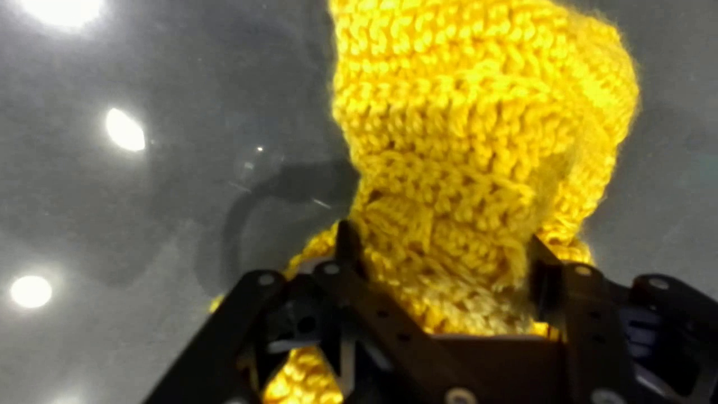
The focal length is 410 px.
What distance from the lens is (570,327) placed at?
91 millimetres

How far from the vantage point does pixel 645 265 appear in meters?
0.22

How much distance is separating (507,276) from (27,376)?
0.18 metres

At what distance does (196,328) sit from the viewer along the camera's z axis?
0.17 meters

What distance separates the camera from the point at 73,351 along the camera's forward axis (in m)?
0.16

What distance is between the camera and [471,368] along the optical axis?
7.5 centimetres

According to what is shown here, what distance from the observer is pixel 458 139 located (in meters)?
0.13

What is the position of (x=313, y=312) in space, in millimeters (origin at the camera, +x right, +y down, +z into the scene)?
(-13, 31, 116)

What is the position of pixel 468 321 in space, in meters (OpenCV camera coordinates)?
(0.034, 0.037, 0.128)

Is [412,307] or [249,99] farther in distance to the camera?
[249,99]

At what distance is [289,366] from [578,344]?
0.276 ft

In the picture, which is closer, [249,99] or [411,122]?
[411,122]

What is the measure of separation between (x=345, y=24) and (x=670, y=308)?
126 millimetres

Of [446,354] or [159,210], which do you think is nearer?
[446,354]

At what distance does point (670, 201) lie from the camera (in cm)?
21.0

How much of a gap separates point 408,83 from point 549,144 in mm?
48

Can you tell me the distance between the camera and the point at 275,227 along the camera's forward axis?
16.9 cm

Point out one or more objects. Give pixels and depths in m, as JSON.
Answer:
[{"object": "knit", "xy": [482, 123], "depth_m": 0.124}]
